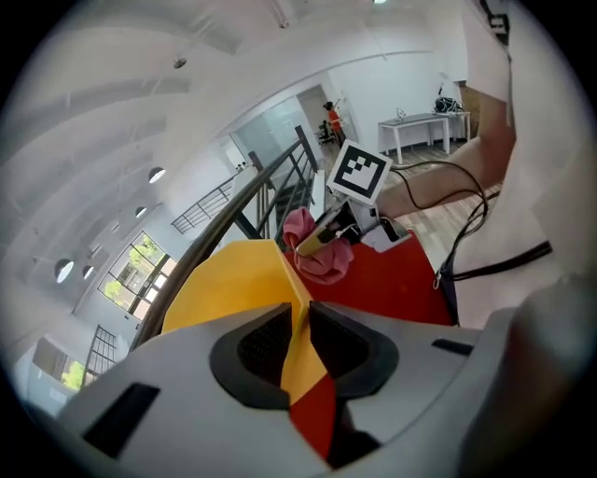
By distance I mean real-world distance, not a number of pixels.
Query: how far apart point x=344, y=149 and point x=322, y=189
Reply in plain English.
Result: I'd say 8.2 ft.
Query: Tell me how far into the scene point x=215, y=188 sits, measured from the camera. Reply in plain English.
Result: 13.4 ft or so.
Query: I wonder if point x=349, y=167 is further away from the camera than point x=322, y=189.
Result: no
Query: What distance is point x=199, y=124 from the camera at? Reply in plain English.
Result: That's 8.7 ft.
